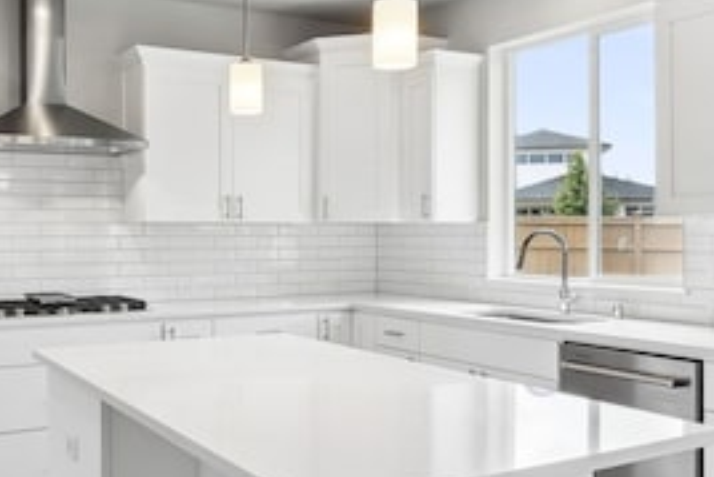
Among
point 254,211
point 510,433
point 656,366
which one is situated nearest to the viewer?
point 510,433

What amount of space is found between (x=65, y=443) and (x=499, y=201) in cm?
312

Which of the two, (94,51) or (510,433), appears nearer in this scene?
(510,433)

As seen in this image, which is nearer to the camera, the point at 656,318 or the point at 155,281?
the point at 656,318

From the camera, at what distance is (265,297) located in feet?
17.4

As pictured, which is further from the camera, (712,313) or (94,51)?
(94,51)

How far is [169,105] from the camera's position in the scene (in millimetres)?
4581

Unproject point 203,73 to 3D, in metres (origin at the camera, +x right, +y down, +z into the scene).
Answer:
(-0.87, -0.92, 4.69)

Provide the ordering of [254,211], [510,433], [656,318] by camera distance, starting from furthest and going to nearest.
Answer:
[254,211] → [656,318] → [510,433]

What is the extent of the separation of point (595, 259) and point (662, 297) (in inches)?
20.4

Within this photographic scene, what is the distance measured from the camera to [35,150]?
14.5 feet

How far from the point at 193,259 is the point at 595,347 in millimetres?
2484

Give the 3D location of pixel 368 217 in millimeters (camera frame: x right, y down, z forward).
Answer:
(49, -124, 5062)

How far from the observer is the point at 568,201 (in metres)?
4.65

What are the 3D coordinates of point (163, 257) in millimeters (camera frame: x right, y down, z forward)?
(-1155, 111, 4930)

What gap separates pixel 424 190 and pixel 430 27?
118 cm

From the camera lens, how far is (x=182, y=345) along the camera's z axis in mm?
2915

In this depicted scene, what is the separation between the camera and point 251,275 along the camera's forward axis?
5.30 meters

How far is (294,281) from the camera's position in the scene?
5.47m

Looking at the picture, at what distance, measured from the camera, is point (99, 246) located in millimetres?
4695

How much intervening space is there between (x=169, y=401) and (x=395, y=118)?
328 centimetres

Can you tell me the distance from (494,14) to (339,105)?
3.28 feet

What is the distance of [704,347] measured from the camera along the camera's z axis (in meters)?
3.13
